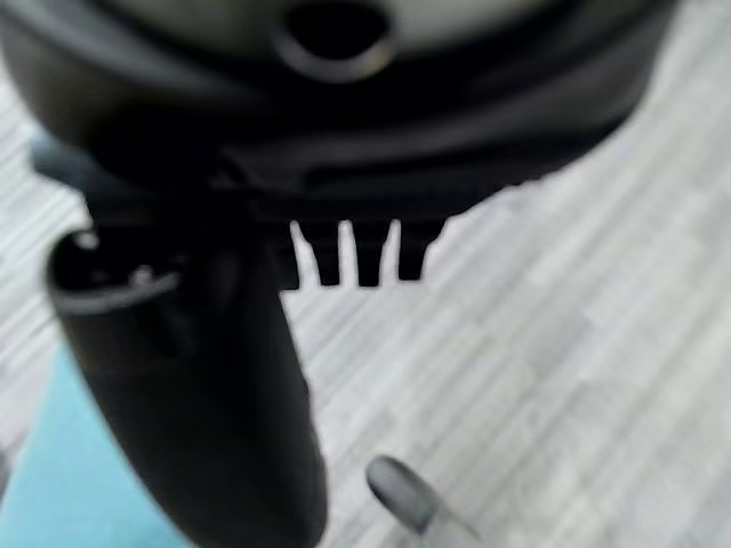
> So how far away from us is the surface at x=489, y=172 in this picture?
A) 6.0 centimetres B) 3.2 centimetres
A)
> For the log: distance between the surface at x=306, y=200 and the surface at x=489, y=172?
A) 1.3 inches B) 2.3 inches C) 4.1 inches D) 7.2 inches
A)
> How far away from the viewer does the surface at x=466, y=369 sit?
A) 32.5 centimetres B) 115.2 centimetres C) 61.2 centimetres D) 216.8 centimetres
C)
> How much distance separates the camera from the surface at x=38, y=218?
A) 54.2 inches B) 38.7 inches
B)
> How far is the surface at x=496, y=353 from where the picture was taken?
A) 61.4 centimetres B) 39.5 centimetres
A)
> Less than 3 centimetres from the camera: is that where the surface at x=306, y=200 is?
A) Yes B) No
B)
